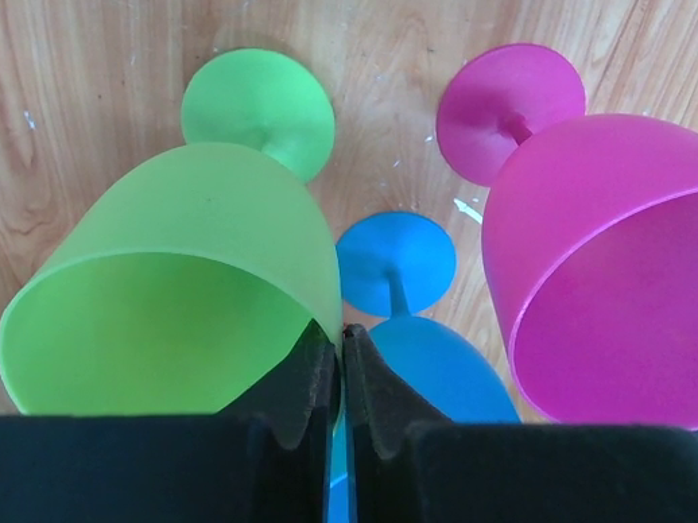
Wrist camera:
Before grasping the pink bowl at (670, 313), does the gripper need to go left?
nope
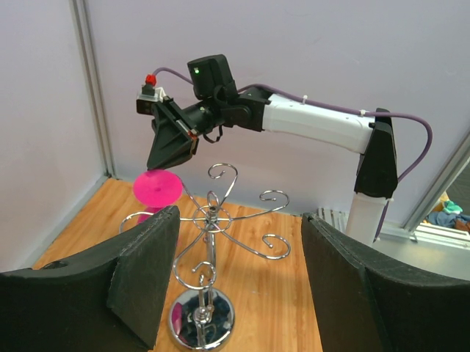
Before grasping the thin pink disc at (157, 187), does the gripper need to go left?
yep
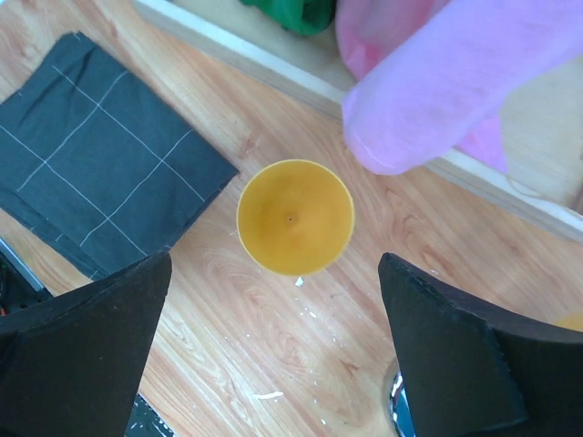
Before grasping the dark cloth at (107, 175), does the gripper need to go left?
yep
